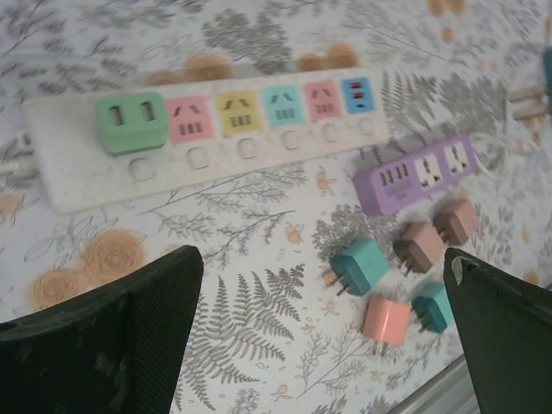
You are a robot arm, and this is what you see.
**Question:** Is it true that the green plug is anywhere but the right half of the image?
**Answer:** Yes.

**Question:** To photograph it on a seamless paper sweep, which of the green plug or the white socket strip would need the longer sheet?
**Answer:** The white socket strip.

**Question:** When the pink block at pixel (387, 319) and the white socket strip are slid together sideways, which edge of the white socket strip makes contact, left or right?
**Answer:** Right.

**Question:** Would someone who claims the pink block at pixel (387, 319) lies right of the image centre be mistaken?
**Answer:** No.

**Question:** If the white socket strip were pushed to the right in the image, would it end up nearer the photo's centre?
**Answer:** Yes.

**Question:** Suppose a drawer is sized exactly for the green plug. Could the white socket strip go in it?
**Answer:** No.

